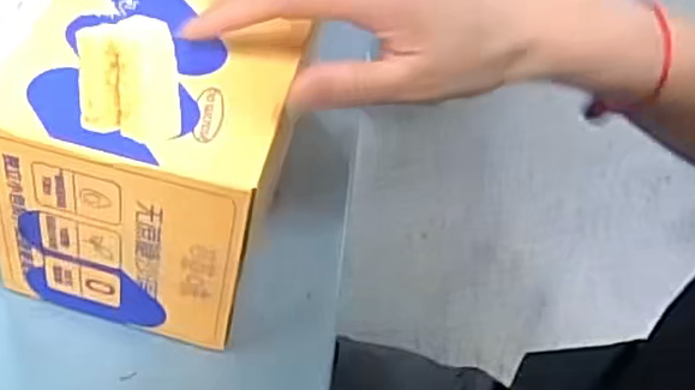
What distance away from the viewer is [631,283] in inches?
49.71

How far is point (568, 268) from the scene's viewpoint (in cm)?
127.1

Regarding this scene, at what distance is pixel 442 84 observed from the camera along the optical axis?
0.367m

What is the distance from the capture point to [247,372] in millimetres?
406

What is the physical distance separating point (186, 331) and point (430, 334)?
80.9 cm

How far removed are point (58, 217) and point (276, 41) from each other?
134 mm

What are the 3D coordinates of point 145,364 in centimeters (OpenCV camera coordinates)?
(-10.6, 8.9, 39.7)

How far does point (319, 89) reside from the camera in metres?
0.343

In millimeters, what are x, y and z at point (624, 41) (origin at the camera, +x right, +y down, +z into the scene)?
(120, -69, 396)

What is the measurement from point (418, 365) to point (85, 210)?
29.5 centimetres

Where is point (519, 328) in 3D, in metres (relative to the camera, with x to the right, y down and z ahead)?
(0.236, 0.194, 1.207)

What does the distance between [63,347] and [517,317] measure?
35.93 inches

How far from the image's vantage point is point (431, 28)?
36.0 centimetres

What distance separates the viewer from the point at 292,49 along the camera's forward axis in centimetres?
38.3

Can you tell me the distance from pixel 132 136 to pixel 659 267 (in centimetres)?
114.1

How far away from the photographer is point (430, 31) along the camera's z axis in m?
0.360

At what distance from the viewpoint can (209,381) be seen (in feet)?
1.307
